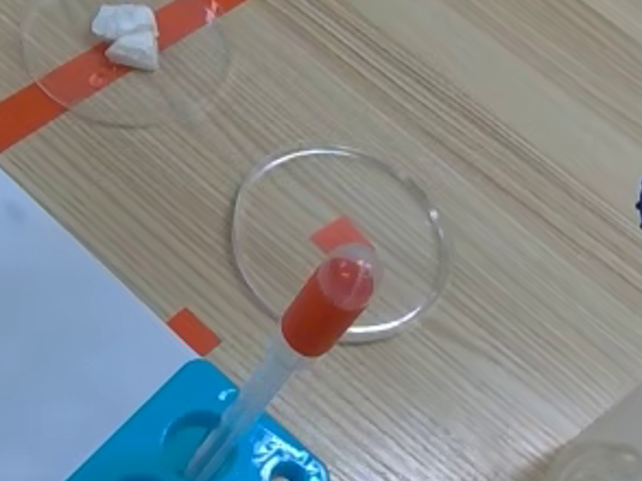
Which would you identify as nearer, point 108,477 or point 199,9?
point 108,477

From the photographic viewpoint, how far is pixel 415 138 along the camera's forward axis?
1.300 ft

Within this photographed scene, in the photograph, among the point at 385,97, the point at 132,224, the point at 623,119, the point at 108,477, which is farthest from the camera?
the point at 623,119

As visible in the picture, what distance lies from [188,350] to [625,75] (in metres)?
0.291

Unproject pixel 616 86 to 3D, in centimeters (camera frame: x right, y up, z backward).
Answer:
(16.2, 8.4, -45.3)

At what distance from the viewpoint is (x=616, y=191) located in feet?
1.347

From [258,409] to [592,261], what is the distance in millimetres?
228

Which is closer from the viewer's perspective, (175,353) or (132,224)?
(175,353)

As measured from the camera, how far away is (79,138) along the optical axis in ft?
1.152

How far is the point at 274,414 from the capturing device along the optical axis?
0.311 metres

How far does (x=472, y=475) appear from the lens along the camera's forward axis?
31.7cm

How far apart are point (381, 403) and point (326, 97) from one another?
14.7cm

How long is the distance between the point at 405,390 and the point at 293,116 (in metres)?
0.133

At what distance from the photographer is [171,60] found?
1.264ft

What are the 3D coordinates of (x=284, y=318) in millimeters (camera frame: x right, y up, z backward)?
(-7, -15, -176)

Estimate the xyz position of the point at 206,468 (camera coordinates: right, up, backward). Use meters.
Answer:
(-0.028, -0.056, -0.221)

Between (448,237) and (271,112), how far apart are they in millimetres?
96

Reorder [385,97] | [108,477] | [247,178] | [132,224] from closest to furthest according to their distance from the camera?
[108,477] < [132,224] < [247,178] < [385,97]

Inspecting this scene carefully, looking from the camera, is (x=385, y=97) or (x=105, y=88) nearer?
(x=105, y=88)

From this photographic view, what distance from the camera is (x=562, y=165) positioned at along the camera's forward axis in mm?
411

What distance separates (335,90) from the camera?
0.400 m

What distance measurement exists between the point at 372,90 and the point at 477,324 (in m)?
0.125

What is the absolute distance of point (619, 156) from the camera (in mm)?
424
